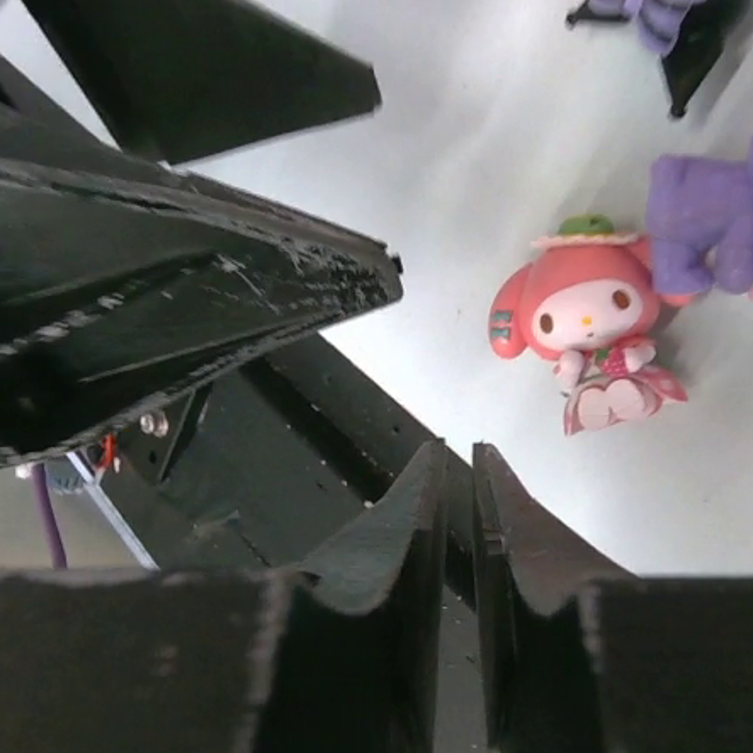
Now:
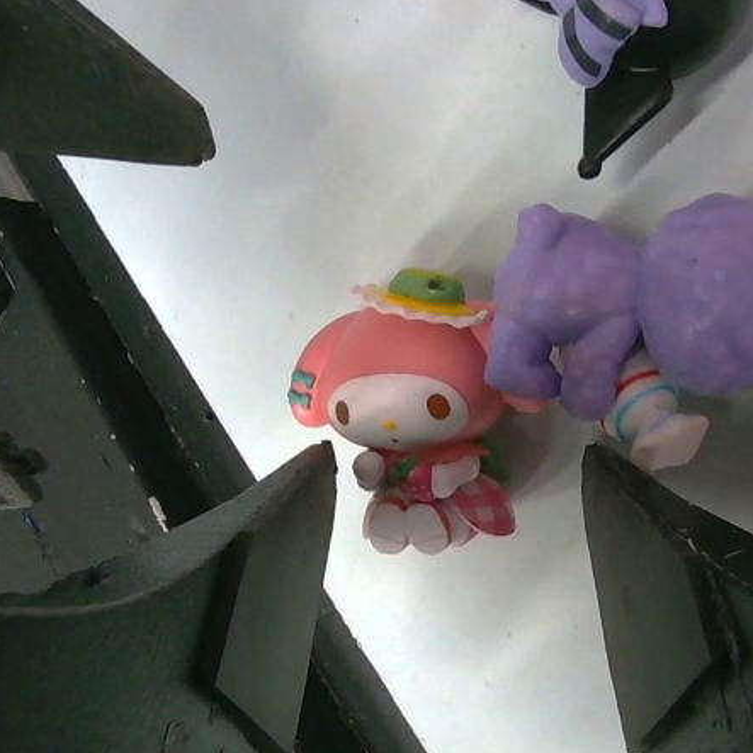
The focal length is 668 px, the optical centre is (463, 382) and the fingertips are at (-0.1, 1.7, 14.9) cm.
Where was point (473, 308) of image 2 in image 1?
[622, 235]
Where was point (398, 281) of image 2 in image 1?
[565, 226]
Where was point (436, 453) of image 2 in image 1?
[621, 343]
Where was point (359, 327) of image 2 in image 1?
[543, 263]
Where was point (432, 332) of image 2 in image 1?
[604, 250]
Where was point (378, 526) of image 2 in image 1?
[584, 410]
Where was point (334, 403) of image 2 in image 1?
[537, 319]
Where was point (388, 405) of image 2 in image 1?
[583, 304]
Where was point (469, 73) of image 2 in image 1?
[565, 94]
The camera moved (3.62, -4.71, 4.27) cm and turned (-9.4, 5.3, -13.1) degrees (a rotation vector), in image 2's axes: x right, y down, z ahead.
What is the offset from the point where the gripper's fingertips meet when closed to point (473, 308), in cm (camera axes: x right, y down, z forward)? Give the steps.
Same point in image 1: (622, 235)
Lens distortion: small
Corrected for the turn = (622, 235) rotated by (9.4, -5.3, 13.1) degrees = (607, 155)
Disparity in y = 155 - 308 = -153 px
Pixels from centre = 155 - 382 = -227 px
Depth = (focal length * move down - pixels from centre * move ahead) / disparity = (668 * (-4.71) - (-227) * 4.27) / (-153) = (-3146.28 - (-969.29)) / (-153) = -2176.99 / (-153) = 14.2 cm
Right of the camera = (x - centre x) * depth / focal length = (473 - 463) * 14.2 / 668 = 0.2 cm
Down from the camera = (y - centre y) * depth / focal length = (308 - 382) * 14.2 / 668 = -1.6 cm
From the fingertips = (right, down, depth) - fingertips = (0.2, -1.6, 14.2) - (-0.1, 1.7, 14.9) = (0.3, -3.3, -0.7) cm
Between the fingers? no
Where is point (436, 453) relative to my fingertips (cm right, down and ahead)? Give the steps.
Same point in image 1: (621, 343)
Lens distortion: small
Corrected for the turn = (621, 343) rotated by (9.4, -5.3, 13.1) degrees = (577, 264)
Disparity in y = 264 - 453 = -189 px
Pixels from centre = 264 - 382 = -118 px
Depth = (focal length * move down - pixels from centre * move ahead) / disparity = (668 * (-4.71) - (-118) * 4.27) / (-189) = (-3146.28 - (-503.86)) / (-189) = -2642.42 / (-189) = 14.0 cm
Right of the camera = (x - centre x) * depth / focal length = (436 - 463) * 14.0 / 668 = -0.6 cm
Down from the camera = (y - centre y) * depth / focal length = (453 - 382) * 14.0 / 668 = 1.5 cm
From the fingertips = (right, down, depth) - fingertips = (-0.6, 1.5, 14.0) - (-0.1, 1.7, 14.9) = (-0.5, -0.2, -0.9) cm
Between the fingers? yes
